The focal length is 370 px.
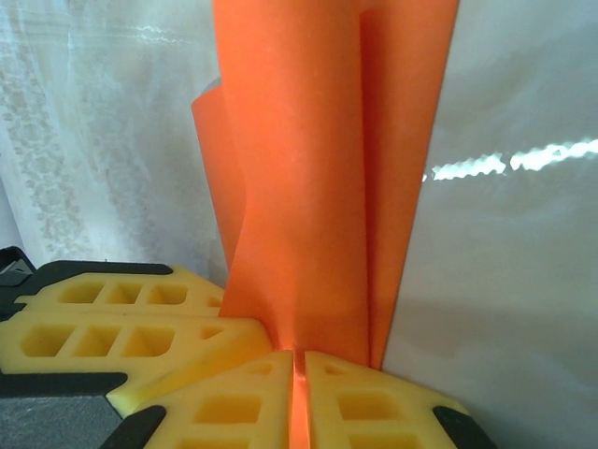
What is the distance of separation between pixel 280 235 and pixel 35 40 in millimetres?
227

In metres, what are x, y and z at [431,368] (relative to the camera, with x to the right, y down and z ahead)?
(0.024, 0.026, 0.067)

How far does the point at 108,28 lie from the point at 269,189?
4.14 inches

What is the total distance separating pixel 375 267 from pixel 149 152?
10.0 centimetres

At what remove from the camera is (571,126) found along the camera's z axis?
0.142 feet

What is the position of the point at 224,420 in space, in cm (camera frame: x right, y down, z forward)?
(-1.4, 3.7, 7.0)

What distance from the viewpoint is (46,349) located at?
0.276ft

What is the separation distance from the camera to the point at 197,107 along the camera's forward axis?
3.87 inches

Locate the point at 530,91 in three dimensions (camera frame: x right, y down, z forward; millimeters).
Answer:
(29, -17, 45)

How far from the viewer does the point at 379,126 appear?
2.47 inches

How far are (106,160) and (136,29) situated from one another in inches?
2.98

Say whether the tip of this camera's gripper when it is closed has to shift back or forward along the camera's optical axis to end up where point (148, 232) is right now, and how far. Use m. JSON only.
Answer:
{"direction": "forward", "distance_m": 0.063}

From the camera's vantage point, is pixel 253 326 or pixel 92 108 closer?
pixel 253 326

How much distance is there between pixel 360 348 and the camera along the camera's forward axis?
7.8 centimetres

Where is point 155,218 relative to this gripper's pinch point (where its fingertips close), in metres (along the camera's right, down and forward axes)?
(-0.058, -0.039, 0.053)

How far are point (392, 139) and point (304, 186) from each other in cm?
1.9

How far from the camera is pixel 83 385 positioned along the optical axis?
7.1 cm

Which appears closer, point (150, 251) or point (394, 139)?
point (394, 139)

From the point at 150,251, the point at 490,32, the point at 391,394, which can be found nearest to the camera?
the point at 490,32

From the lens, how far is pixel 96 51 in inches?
5.80

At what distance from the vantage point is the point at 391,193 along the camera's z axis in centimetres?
6.4

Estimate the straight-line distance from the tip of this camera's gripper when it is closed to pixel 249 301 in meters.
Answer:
0.021

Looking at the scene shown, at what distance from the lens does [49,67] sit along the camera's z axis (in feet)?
0.672

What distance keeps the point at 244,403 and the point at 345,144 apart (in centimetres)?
5.2

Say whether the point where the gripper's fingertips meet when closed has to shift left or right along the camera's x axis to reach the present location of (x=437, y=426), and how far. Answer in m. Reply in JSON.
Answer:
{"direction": "right", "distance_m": 0.021}

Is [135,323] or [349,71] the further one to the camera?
[135,323]

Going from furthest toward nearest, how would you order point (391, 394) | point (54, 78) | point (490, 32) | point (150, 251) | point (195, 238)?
point (54, 78) > point (150, 251) > point (195, 238) > point (391, 394) > point (490, 32)
